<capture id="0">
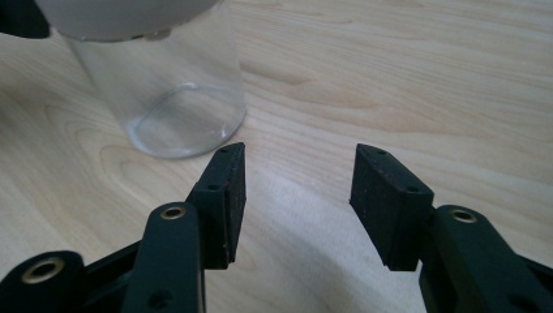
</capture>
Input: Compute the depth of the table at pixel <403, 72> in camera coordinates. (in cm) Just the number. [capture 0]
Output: 21
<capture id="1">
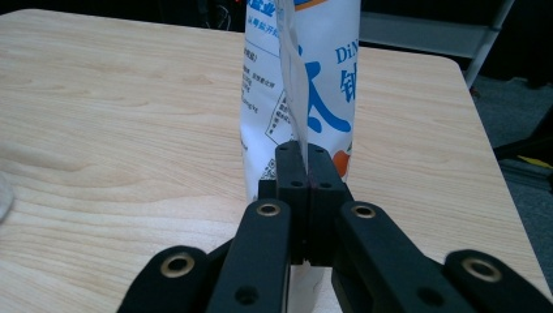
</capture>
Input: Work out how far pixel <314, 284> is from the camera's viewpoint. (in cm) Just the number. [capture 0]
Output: 12
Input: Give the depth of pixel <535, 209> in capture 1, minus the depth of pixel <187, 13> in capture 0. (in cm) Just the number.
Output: 82
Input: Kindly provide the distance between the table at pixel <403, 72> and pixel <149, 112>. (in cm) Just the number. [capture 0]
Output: 18
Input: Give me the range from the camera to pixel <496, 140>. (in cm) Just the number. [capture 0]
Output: 16
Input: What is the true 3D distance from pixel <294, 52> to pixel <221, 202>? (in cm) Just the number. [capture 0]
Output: 19
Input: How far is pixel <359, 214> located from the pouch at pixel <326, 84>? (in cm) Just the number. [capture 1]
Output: 6
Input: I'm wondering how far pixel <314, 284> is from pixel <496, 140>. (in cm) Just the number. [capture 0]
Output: 13
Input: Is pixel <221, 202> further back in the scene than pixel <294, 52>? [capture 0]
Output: No.
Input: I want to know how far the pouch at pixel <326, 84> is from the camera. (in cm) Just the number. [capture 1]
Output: 12
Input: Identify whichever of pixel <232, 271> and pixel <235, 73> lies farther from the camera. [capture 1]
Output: pixel <235, 73>
